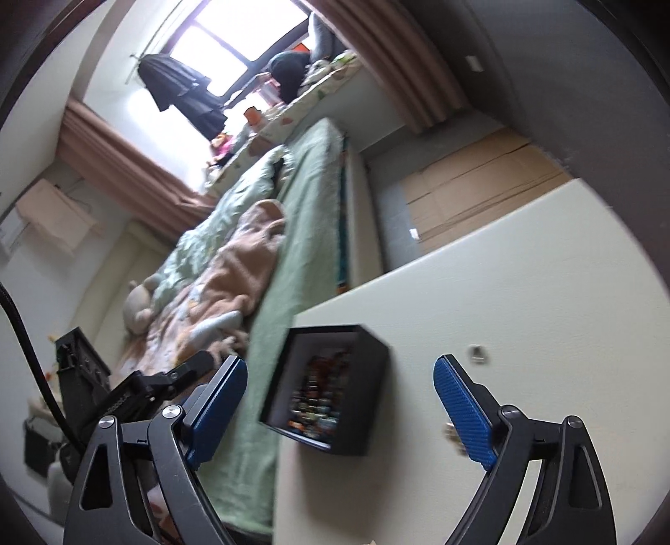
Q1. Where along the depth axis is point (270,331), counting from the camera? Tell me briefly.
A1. 422 millimeters, roughly.

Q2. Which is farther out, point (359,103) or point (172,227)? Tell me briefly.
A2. That's point (172,227).

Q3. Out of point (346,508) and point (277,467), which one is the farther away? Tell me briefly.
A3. Point (277,467) is the farther one.

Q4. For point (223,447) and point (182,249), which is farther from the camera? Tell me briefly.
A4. Point (182,249), I'd say.

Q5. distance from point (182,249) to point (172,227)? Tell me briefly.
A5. Estimated: 957 millimeters.

